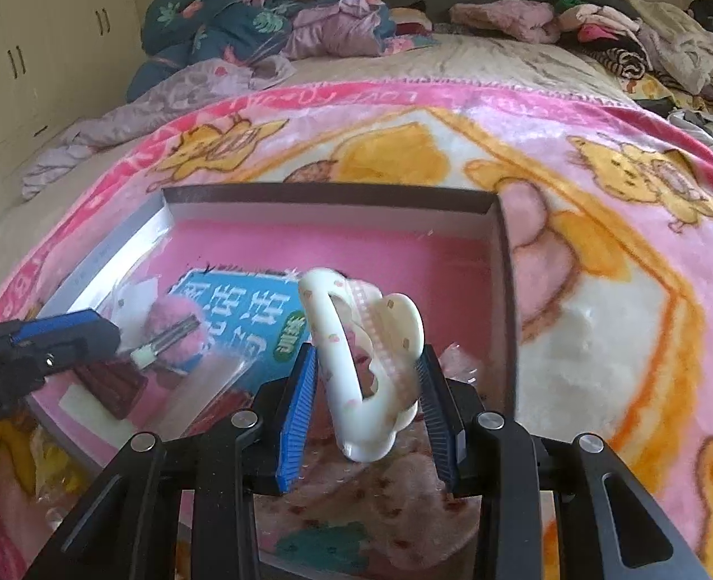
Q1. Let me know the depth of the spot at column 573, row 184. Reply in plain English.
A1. Estimated at 10.4 in.

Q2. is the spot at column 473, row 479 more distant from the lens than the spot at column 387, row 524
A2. no

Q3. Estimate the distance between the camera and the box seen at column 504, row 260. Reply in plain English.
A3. Depth: 6.8 in.

